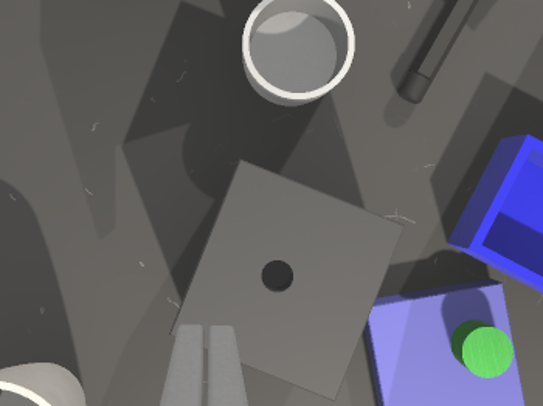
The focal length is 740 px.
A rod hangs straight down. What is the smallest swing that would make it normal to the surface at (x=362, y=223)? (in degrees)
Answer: Around 0°.
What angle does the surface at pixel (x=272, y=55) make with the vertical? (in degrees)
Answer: Around 90°.
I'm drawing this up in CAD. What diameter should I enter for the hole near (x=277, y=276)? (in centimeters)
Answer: Around 1.0 cm.
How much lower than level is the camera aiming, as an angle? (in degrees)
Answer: Around 86°.
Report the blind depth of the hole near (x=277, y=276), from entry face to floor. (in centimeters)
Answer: Around 1.1 cm.
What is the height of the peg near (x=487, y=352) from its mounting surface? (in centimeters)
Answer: Around 1.4 cm.
